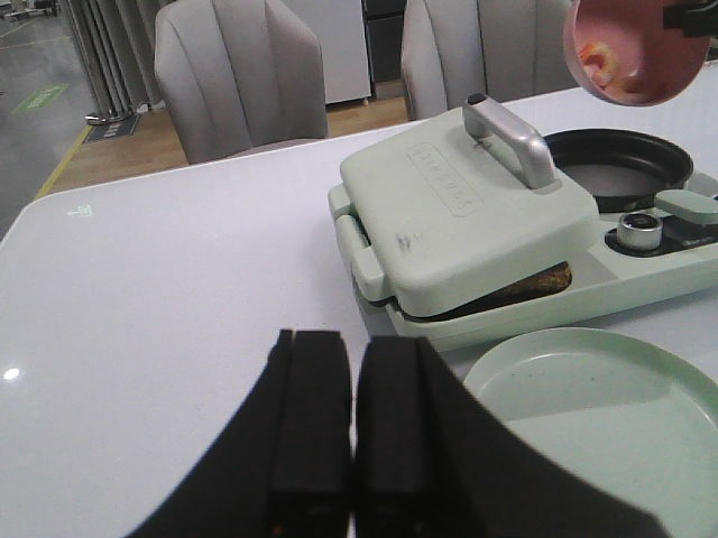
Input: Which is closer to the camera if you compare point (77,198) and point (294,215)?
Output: point (294,215)
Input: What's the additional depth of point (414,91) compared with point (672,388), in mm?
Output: 893
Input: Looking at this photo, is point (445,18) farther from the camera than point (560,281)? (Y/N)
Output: Y
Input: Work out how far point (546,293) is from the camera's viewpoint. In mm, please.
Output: 426
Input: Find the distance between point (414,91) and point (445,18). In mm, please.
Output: 207
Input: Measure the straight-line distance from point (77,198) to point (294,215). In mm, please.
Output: 368
